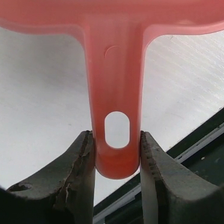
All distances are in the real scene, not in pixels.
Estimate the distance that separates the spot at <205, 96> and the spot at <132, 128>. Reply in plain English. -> The direct distance between the spot at <205, 96> and the spot at <132, 128> works out to 7.3 cm.
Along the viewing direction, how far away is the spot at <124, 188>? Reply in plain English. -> The distance between the lens and the spot at <124, 188> is 26.8 cm.
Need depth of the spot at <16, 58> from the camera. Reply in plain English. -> The distance from the camera to the spot at <16, 58> comes out to 16.0 cm.
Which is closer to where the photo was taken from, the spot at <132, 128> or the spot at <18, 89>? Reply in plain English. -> Comparing the spot at <132, 128> and the spot at <18, 89>, the smaller distance from the camera belongs to the spot at <132, 128>.
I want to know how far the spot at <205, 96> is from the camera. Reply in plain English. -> The spot at <205, 96> appears at a camera distance of 17.7 cm.
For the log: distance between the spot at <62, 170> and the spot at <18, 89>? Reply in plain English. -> The distance from the spot at <62, 170> to the spot at <18, 89> is 10.5 cm.
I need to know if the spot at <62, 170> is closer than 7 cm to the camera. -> No
